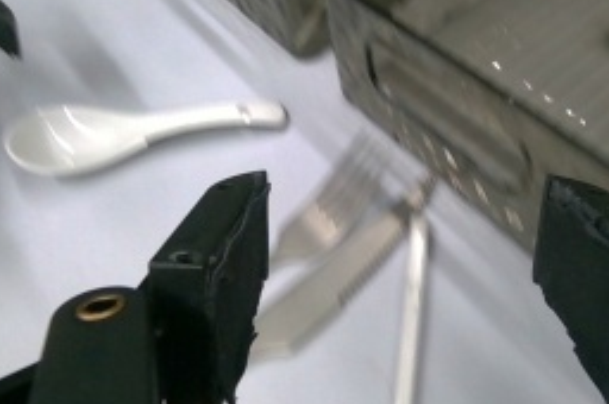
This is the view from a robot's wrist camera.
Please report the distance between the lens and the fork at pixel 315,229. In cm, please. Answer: 22.4 cm
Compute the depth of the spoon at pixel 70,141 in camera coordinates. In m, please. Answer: 0.259 m
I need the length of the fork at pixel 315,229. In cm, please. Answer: 6.5 cm
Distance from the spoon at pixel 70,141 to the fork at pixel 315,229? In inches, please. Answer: 5.4 in
